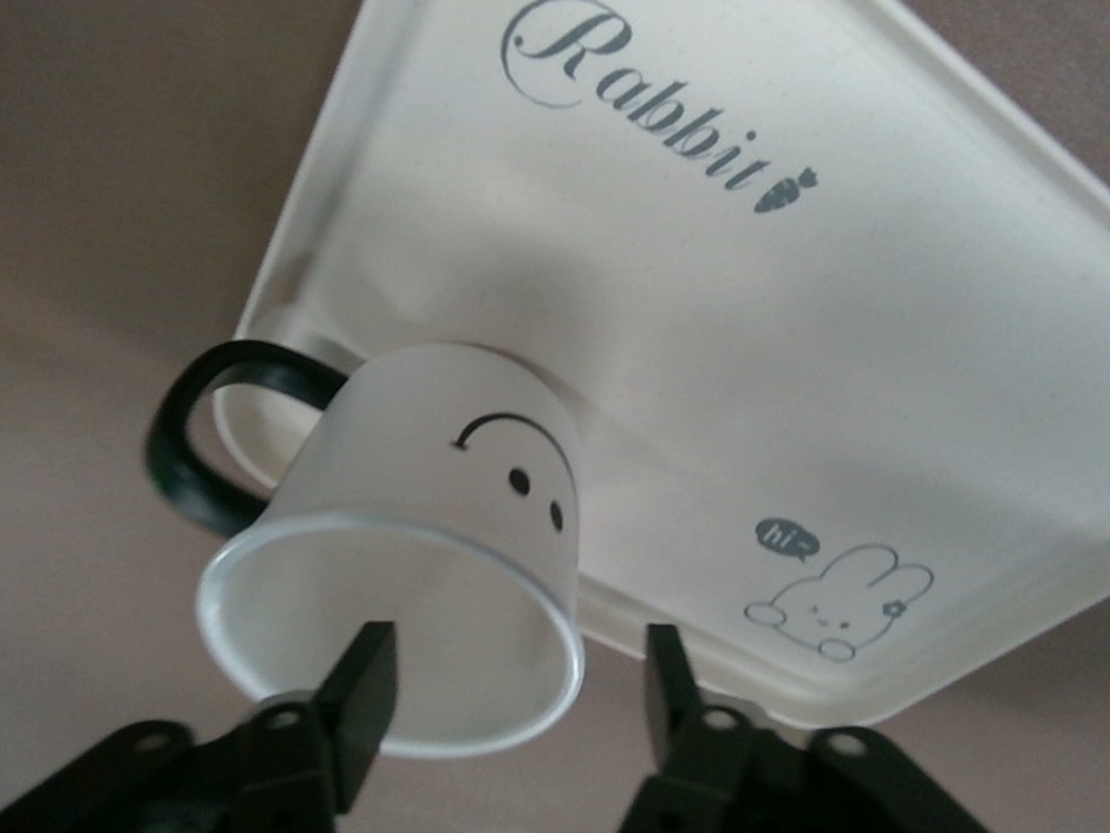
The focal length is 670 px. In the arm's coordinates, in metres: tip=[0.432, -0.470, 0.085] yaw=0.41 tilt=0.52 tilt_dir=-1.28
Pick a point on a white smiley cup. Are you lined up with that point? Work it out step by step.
White smiley cup: at (444, 486)
Going straight down, the gripper lands at: (545, 458)
Error right in the image ≈ -0.016 m
Error up in the image ≈ 0.047 m (measured parallel to the ground, though from here the point appears below the landing spot)
Image right, in the arm's axes = (cos(yaw), sin(yaw)) = (cos(0.41), sin(0.41)) = (0.917, 0.399)
Image up, in the arm's axes = (-sin(yaw), cos(yaw)) = (-0.399, 0.917)
Move = error right * image right + error up * image up = -0.016 * (0.917, 0.399) + 0.047 * (-0.399, 0.917) = (-0.033, 0.037) m
Target = tip + move = (0.432, -0.470) + (-0.033, 0.037) = (0.399, -0.433) m
Distance to move = sqrt((-0.033)^2 + 0.037^2) = 0.050 m
Lined up (within 0.02 m)? 0.050 >= 0.02, so no
